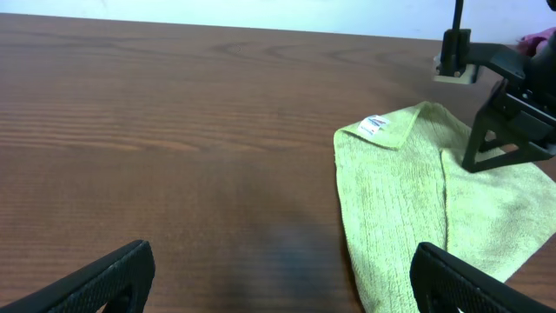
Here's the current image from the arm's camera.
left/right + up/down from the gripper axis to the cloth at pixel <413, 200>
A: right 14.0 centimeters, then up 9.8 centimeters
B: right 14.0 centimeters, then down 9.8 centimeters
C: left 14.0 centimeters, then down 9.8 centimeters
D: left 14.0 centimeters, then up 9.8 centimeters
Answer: B: right 14.0 centimeters, then down 9.8 centimeters
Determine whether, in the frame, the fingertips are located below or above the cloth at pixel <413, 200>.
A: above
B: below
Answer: B: below
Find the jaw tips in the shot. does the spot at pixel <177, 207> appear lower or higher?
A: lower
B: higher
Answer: B: higher
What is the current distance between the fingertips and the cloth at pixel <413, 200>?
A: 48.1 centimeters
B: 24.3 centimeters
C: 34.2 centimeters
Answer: B: 24.3 centimeters
